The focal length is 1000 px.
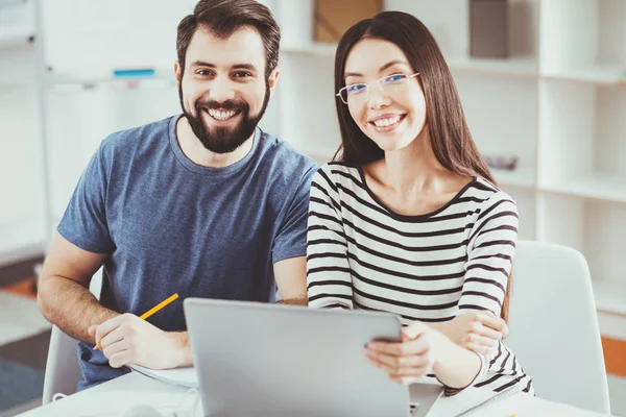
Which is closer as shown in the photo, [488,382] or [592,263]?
[488,382]

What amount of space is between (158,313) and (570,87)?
1.96 meters

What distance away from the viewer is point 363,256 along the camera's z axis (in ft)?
5.50

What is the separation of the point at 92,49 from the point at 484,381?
2.30 m

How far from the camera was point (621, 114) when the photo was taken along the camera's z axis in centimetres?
336

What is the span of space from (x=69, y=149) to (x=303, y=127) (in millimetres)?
952

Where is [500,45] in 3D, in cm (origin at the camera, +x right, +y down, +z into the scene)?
(64, -56, 342)

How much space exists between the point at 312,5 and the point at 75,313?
2387mm

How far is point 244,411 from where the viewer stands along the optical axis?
4.48ft

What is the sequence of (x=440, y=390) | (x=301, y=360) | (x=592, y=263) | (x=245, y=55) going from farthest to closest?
(x=592, y=263)
(x=245, y=55)
(x=440, y=390)
(x=301, y=360)

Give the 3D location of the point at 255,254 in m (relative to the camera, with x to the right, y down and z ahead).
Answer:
(-0.11, 0.09, 1.85)

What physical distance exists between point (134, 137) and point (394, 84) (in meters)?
0.57

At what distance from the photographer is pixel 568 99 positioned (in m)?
3.34

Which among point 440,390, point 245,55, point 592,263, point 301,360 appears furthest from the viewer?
point 592,263

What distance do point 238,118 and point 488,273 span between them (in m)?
0.56

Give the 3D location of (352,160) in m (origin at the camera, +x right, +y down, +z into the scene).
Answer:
(0.07, -0.08, 1.75)

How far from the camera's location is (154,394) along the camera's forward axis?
1568 mm

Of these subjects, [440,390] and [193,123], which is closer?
[440,390]

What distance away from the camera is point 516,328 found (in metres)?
1.74

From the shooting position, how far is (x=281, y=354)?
129 centimetres

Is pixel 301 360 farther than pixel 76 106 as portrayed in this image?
No

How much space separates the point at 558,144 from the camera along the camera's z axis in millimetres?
3355

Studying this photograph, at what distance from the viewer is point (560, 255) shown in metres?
1.71
